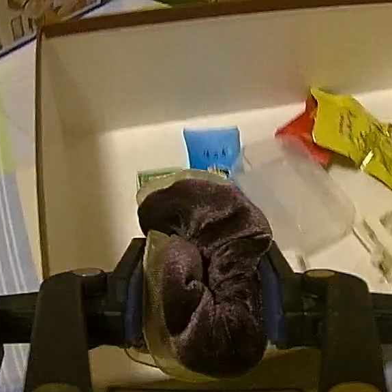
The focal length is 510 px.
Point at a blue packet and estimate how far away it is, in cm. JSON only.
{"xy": [213, 152], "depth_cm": 41.0}
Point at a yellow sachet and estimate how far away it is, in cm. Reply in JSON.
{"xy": [363, 132], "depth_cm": 40.8}
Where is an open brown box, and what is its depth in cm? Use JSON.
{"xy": [219, 49], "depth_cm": 38.9}
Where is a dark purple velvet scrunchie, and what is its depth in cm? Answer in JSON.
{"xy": [209, 275], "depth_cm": 13.2}
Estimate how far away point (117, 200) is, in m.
0.379
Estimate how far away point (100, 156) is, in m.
0.407
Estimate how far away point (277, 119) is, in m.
0.444
